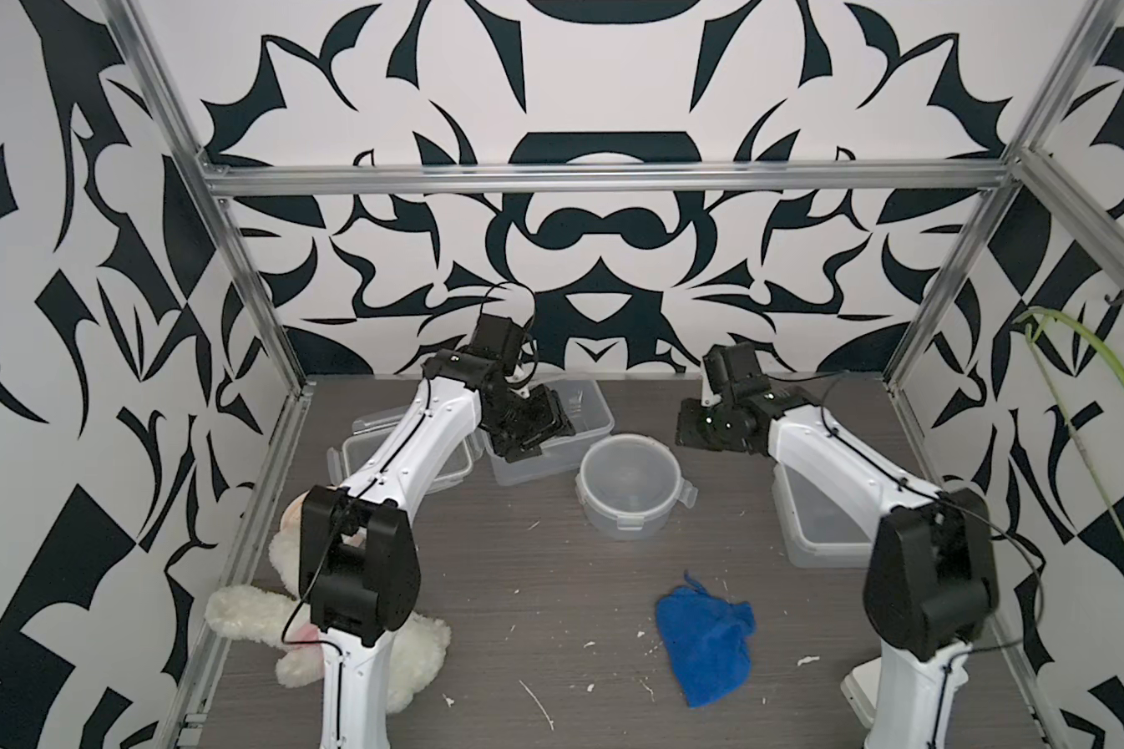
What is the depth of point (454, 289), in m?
1.118
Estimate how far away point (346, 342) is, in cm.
121.2
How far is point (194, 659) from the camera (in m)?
0.930
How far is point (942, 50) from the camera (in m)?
0.833
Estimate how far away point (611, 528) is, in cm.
95.6
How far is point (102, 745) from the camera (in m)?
0.760
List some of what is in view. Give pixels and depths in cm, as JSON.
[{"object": "blue microfiber cloth", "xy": [708, 635], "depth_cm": 85.9}, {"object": "white flat box", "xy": [863, 690], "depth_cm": 80.9}]
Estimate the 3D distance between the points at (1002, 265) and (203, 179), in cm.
121.8
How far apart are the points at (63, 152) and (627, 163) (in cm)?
69.9
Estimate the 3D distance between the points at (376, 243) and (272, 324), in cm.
26.5
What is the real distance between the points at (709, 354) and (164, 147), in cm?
80.9
